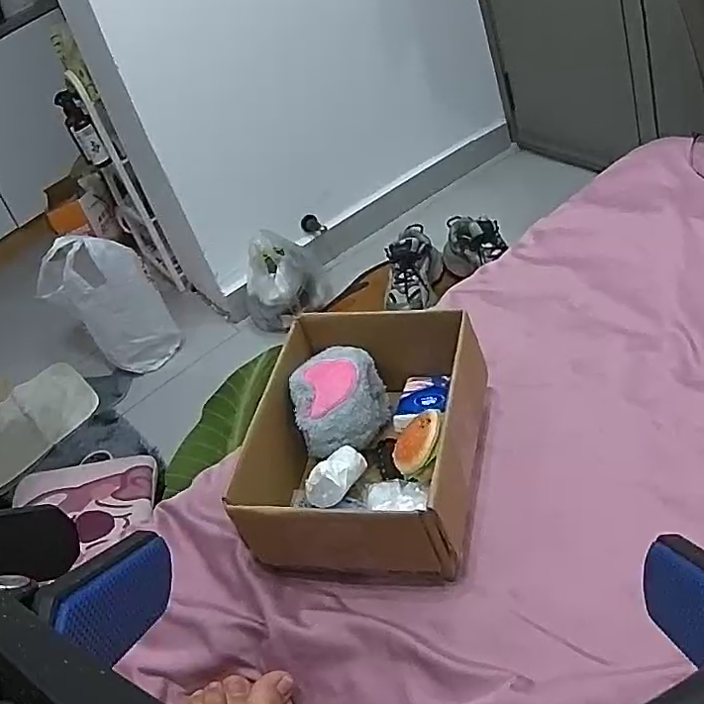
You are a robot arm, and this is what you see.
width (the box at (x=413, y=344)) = 17.7 centimeters.
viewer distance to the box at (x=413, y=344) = 63.7 centimeters.
